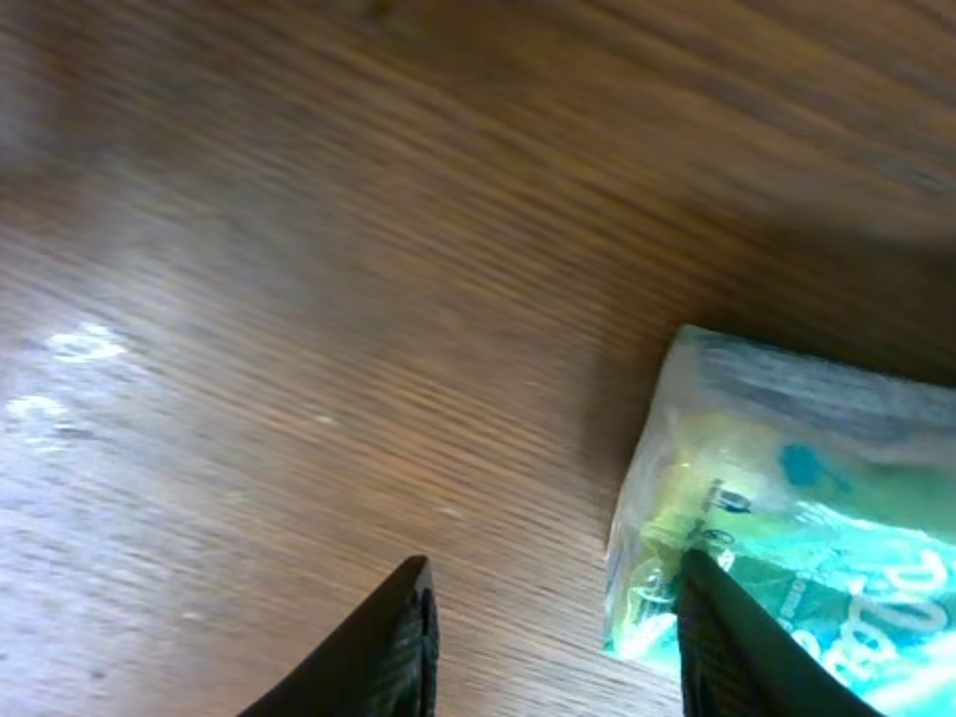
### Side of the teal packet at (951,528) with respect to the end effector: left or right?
Right

